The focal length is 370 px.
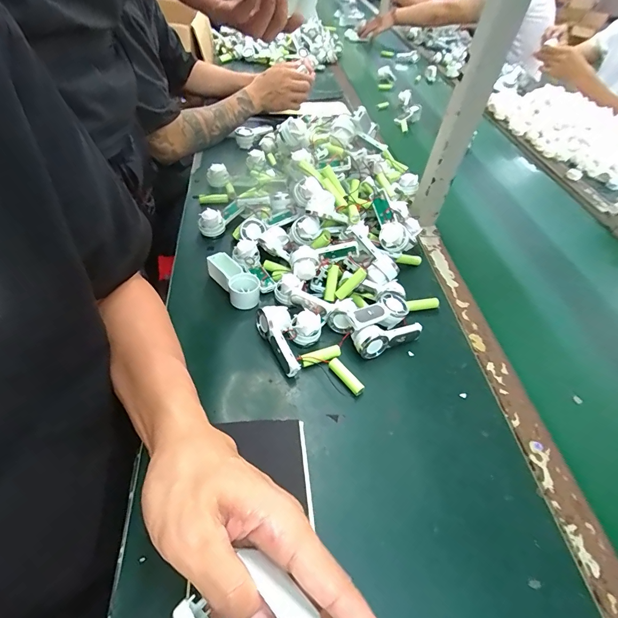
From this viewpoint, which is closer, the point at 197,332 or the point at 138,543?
the point at 138,543

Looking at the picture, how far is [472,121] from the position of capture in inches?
25.68

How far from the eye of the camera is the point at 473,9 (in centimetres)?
213.6

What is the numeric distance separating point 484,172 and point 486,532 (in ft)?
3.215

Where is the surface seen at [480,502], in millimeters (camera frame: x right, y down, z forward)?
(169, 191, 364)

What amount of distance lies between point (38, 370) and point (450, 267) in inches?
22.65

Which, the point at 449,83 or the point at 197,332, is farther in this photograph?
the point at 449,83

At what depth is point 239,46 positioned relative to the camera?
4.733 feet

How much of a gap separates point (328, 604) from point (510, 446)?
1.041 ft

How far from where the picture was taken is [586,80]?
4.229ft

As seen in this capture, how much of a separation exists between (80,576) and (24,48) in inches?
14.60

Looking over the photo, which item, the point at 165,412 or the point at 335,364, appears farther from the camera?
the point at 335,364

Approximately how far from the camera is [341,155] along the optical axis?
59.1 centimetres

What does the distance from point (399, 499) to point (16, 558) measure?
0.307 metres

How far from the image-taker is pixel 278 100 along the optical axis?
3.169ft

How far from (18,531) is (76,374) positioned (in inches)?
4.25

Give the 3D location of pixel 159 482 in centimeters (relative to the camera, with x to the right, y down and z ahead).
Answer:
(-8.1, 9.4, 20.0)

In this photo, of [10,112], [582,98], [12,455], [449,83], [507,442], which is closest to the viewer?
[10,112]

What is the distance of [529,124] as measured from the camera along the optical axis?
116.5cm

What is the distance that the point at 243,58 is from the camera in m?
1.431

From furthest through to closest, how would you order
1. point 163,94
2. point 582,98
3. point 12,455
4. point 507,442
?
point 582,98 → point 163,94 → point 507,442 → point 12,455

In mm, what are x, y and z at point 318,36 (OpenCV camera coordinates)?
(42, -1150, 1552)

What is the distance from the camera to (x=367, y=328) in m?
0.454
